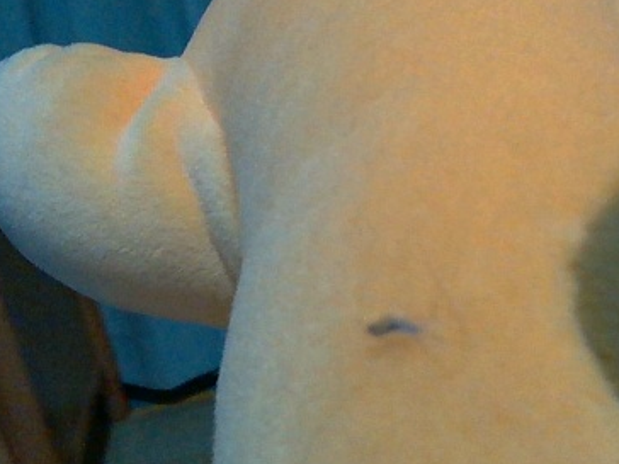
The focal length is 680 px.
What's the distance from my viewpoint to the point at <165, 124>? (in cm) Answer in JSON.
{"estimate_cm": 10.8}

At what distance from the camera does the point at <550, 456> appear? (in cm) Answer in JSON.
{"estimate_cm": 5.8}

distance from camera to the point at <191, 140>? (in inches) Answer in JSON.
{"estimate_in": 4.1}

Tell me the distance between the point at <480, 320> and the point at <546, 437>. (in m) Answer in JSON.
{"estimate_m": 0.012}

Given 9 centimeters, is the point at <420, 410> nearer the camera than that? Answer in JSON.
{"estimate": true}

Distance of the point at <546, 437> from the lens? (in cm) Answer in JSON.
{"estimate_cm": 5.9}

